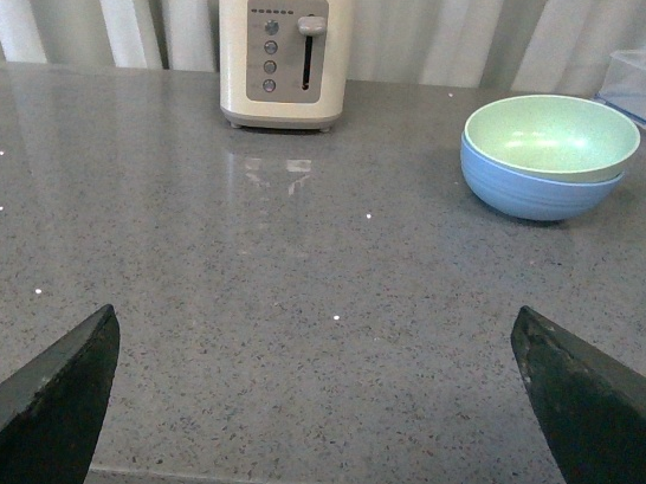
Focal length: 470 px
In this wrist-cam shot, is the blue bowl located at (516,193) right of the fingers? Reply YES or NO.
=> YES
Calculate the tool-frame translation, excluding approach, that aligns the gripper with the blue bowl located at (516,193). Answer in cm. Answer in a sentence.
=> The alignment correction needed for the blue bowl located at (516,193) in the gripper's frame is 19.4 cm to the right and 10.0 cm down.
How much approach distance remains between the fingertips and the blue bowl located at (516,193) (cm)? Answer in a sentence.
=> The fingertips would come level with the blue bowl located at (516,193) after a forward move of 26.5 cm.
